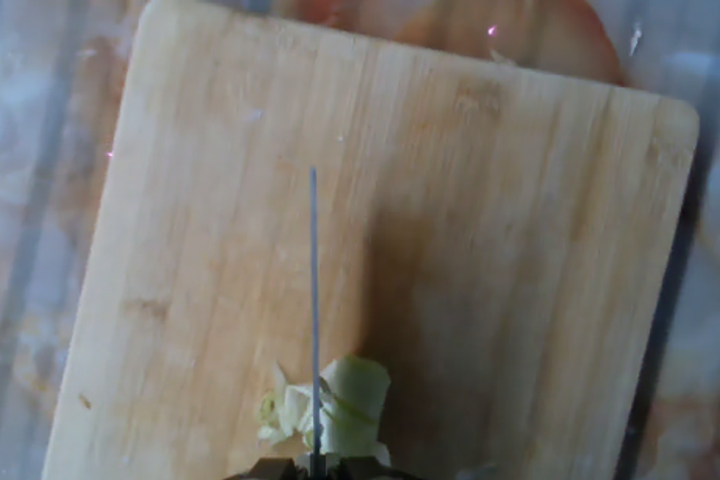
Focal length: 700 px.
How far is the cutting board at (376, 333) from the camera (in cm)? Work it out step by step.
True size ≈ 23.3 cm
Edge pixels: (88, 275), (635, 386)
Size in pixels = √((635 - 88)² + (386 - 275)²) = 558 px
Distance from the camera = focal length × true size / size in pixels = 700 × 23.3 / 558 = 29.2 cm
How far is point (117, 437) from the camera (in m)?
0.30
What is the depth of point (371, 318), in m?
0.29
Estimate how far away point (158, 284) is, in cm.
30.0
